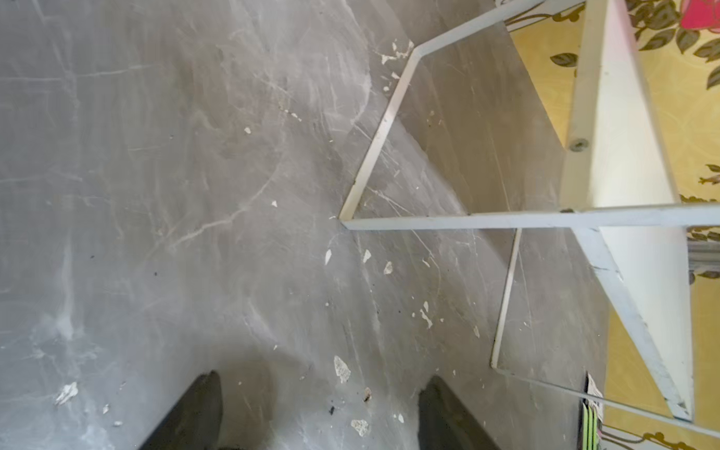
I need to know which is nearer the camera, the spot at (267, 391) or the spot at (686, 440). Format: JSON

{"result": "spot at (267, 391)"}

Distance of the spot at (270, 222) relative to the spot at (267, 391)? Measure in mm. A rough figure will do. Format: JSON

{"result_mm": 103}

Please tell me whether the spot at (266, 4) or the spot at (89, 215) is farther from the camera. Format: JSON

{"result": "spot at (266, 4)"}

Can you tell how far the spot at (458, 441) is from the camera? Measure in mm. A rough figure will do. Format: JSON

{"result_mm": 77}

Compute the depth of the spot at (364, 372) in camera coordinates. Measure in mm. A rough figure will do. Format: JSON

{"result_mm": 294}

